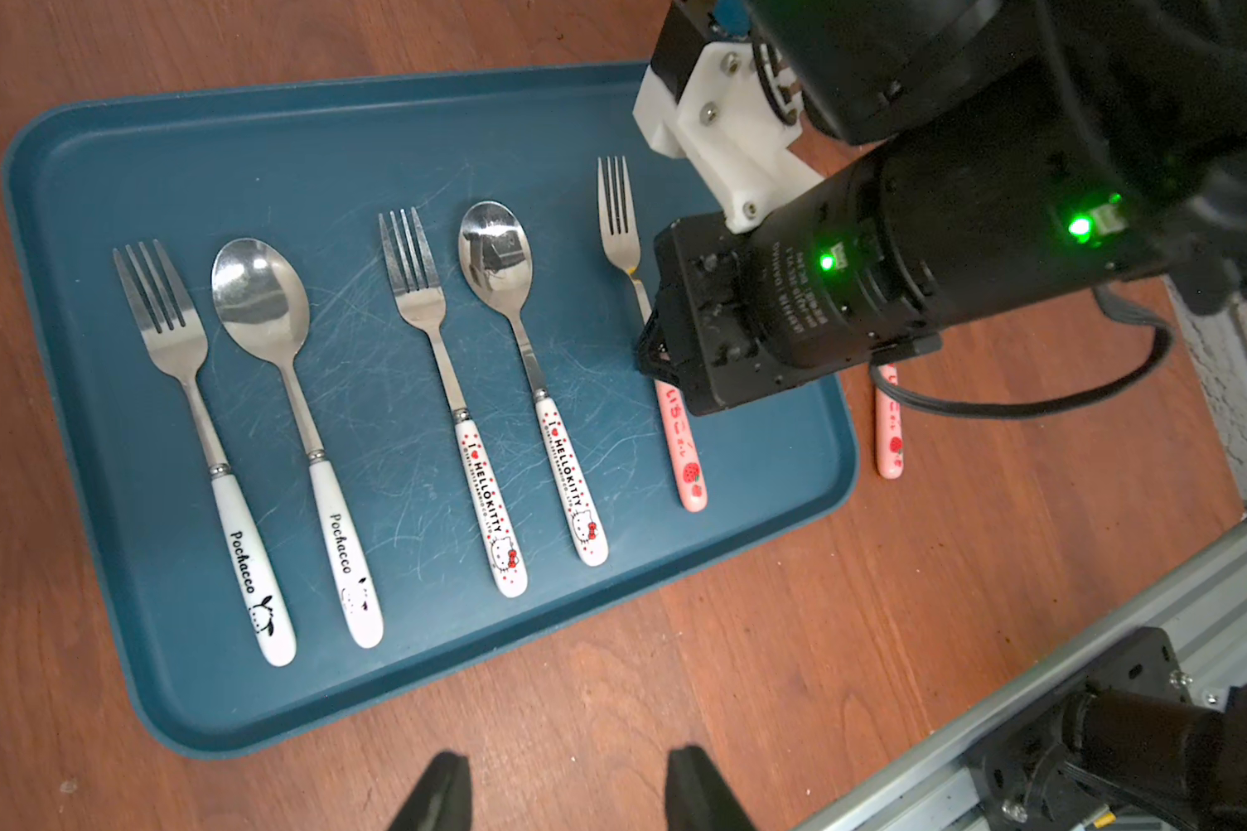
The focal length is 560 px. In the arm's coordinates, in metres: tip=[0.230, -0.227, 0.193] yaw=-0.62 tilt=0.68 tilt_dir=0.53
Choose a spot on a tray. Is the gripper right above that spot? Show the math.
Tray: at (74, 161)
Where the gripper would land: (460, 610)
Offset right in the picture ~ -0.170 m
Offset up in the picture ~ 0.185 m
Picture right, in the arm's axes = (cos(yaw), sin(yaw)) = (cos(-0.62), sin(-0.62)) = (0.814, -0.581)
Picture up, in the arm's axes = (-sin(yaw), cos(yaw)) = (0.581, 0.814)
Move = offset right * picture right + offset up * picture up = -0.170 * (0.814, -0.581) + 0.185 * (0.581, 0.814) = (-0.031, 0.249) m
Target = tip + move = (0.230, -0.227) + (-0.031, 0.249) = (0.199, 0.022) m
Distance to move = sqrt((-0.031)**2 + 0.249**2) = 0.251 m
Lined up (within 0.02 m)? 0.251 >= 0.02, so no
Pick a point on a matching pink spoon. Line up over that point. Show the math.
Matching pink spoon: at (891, 442)
Where the gripper would land: (460, 610)
Offset right in the picture ~ 0.261 m
Offset up in the picture ~ 0.084 m
Picture right, in the arm's axes = (cos(yaw), sin(yaw)) = (cos(-0.62), sin(-0.62)) = (0.814, -0.581)
Picture up, in the arm's axes = (-sin(yaw), cos(yaw)) = (0.581, 0.814)
Move = offset right * picture right + offset up * picture up = 0.261 * (0.814, -0.581) + 0.084 * (0.581, 0.814) = (0.261, -0.083) m
Target = tip + move = (0.230, -0.227) + (0.261, -0.083) = (0.491, -0.310) m
Distance to move = sqrt(0.261**2 + (-0.083)**2) = 0.274 m
Already lined up (within 0.02 m)? 0.274 >= 0.02, so no
